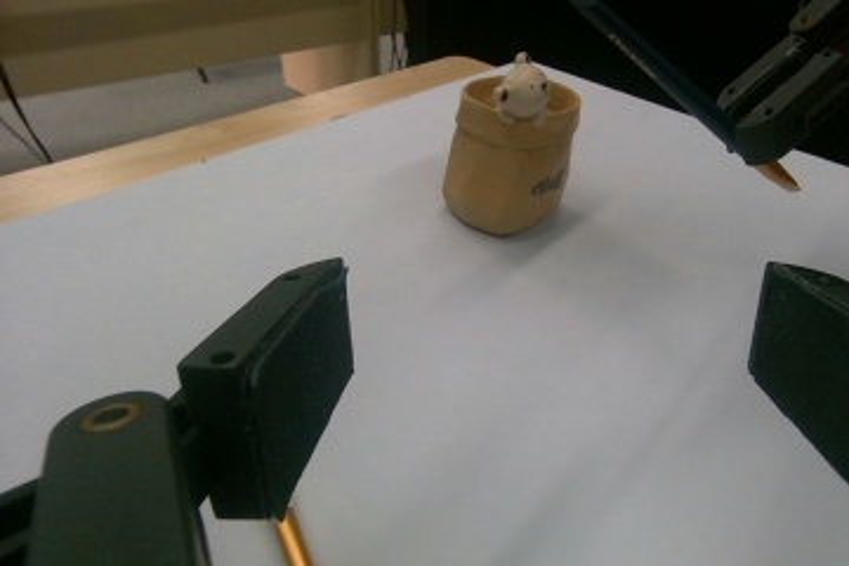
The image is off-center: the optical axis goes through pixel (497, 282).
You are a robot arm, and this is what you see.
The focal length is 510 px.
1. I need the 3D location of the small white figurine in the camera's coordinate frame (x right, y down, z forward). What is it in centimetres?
1.2, -9.7, 26.2
